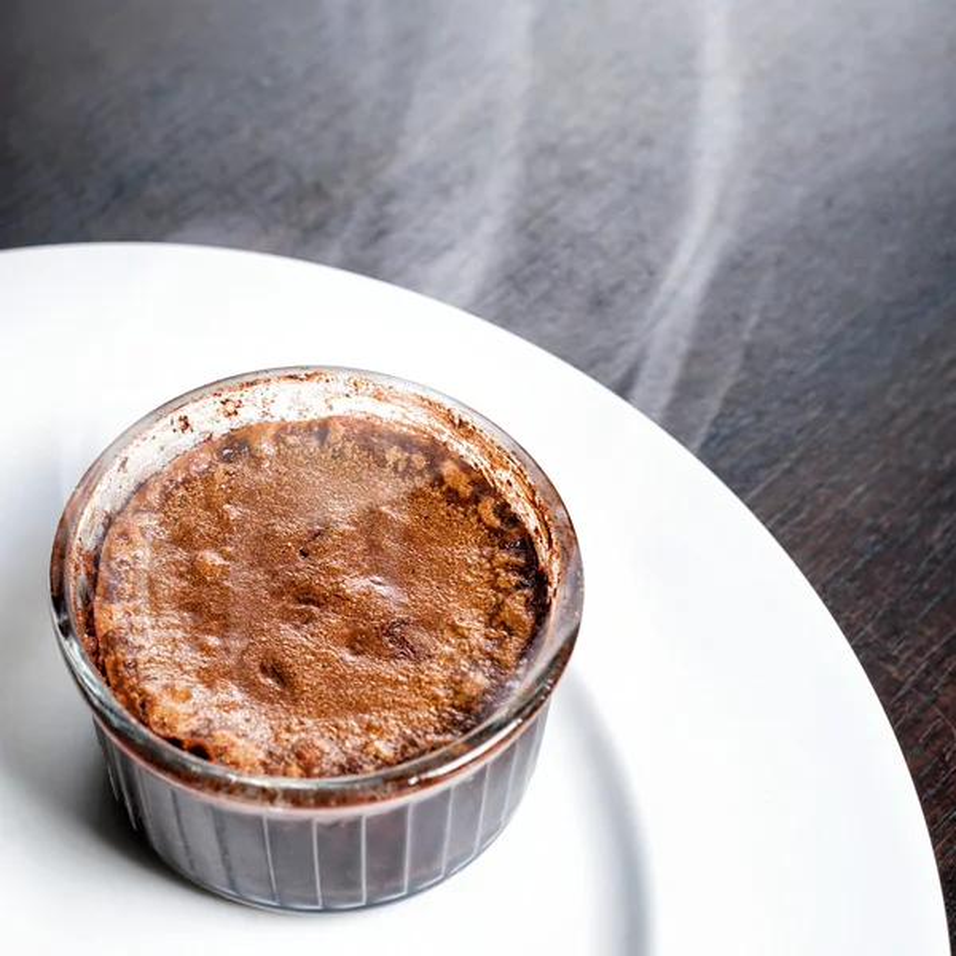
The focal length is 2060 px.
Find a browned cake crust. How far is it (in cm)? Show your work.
Position in the image: (314, 599)
Edges: (94, 612), (544, 583)
Span in pixels = sqrt((544 - 94)**2 + (612 - 583)**2) = 451 px
Real span ~ 7.8 cm
Distance = focal length * real span / span in pixels = 2060 * 7.8 / 451 = 35.6 cm
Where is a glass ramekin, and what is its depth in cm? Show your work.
Position in the image: (324, 811)
Edges: (276, 372), (348, 907)
Span in pixels = sqrt((348 - 276)**2 + (907 - 372)**2) = 540 px
Real span ~ 8.8 cm
Distance = focal length * real span / span in pixels = 2060 * 8.8 / 540 = 33.6 cm
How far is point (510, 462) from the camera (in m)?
0.370
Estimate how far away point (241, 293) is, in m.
0.421
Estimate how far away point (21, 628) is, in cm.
37.1
